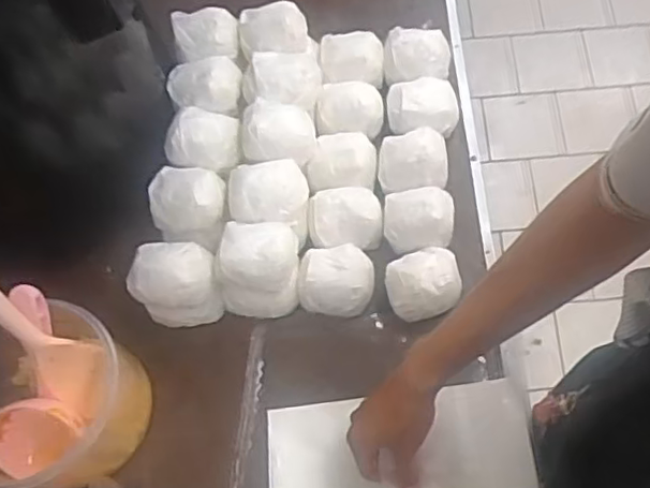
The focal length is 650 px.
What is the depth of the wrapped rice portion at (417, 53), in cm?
82.2
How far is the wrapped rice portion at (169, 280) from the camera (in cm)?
71.1
